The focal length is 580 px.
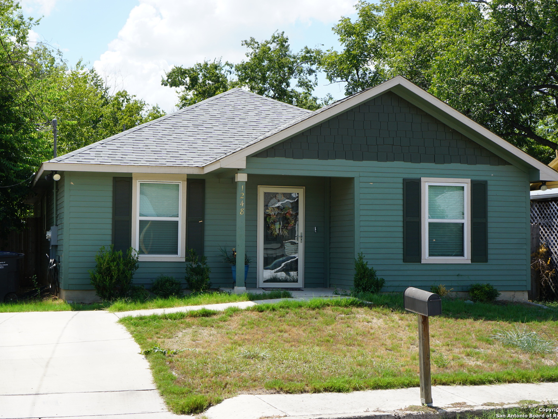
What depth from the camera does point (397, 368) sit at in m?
6.27

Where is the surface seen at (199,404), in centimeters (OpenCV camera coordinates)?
(-66, 163, 483)

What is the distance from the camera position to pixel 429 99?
1125cm

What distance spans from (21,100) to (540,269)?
13036 mm

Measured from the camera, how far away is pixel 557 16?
2020 centimetres

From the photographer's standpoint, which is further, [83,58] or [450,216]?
[83,58]

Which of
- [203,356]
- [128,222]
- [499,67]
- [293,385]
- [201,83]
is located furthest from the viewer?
[201,83]

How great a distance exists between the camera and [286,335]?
762 cm

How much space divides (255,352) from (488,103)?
17.7m

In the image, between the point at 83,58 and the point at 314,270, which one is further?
the point at 83,58

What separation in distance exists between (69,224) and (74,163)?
1.20 m

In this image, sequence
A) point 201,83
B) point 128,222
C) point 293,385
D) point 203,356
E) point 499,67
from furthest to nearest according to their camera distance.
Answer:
point 201,83 > point 499,67 > point 128,222 > point 203,356 > point 293,385

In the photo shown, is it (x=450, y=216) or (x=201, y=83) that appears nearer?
(x=450, y=216)

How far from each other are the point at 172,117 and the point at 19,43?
40.6 feet

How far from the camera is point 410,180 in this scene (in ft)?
37.7

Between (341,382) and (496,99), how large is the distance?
59.4ft

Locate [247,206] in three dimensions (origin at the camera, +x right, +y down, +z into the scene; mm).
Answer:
(-660, -61, 12074)

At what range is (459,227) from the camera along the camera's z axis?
38.6ft

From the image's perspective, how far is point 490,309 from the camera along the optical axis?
10.1m

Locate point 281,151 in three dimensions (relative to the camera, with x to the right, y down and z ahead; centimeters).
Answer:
(4, -109, 1082)

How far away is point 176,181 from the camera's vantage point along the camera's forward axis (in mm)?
11473

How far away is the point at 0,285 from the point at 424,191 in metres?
8.65

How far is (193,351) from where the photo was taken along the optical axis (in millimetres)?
6644
